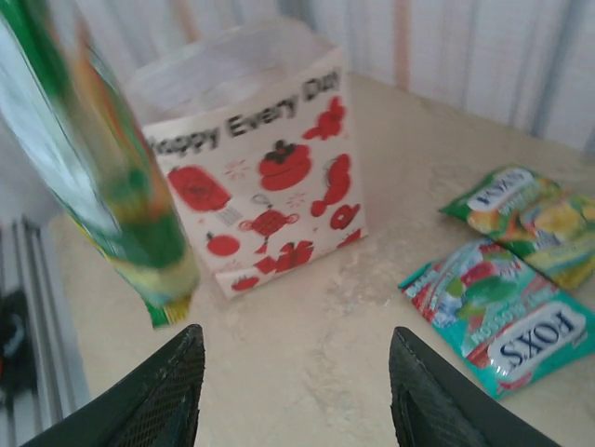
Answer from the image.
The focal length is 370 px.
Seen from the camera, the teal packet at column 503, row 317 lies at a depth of 13.8 in.
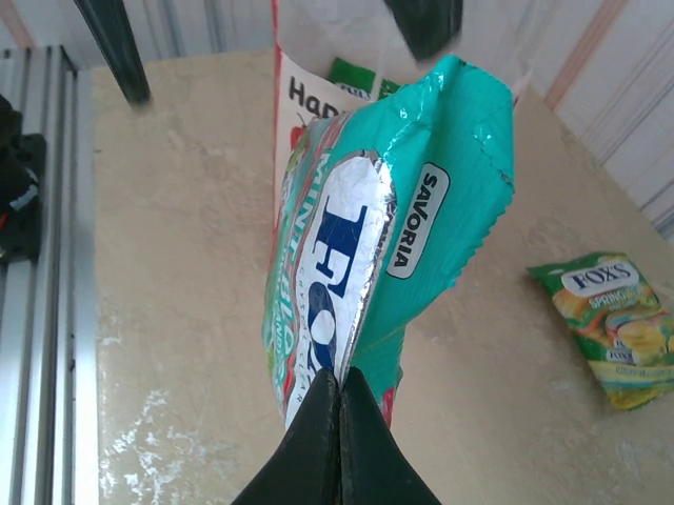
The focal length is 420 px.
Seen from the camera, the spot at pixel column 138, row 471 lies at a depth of 14.1 in.
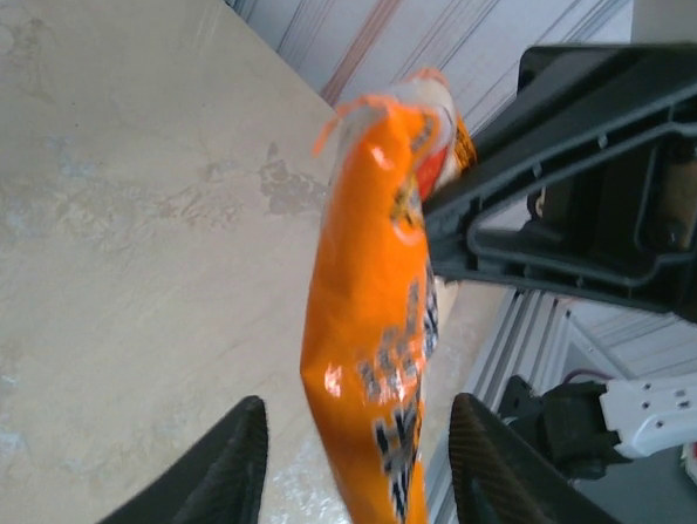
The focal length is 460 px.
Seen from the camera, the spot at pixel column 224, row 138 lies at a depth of 22.3 in.
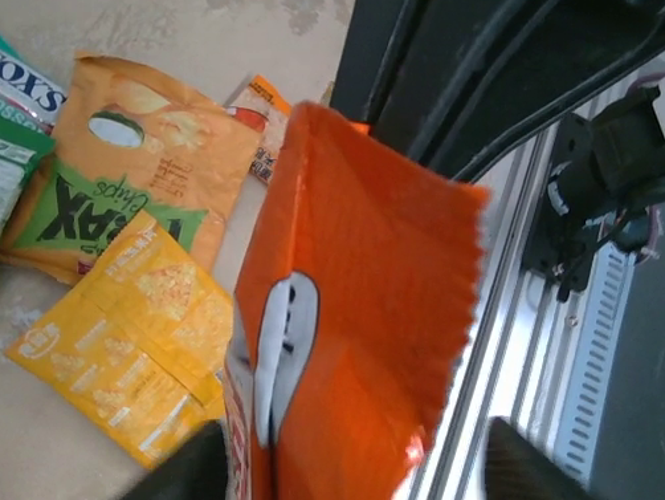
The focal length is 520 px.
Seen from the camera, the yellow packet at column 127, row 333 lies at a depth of 14.2 in.
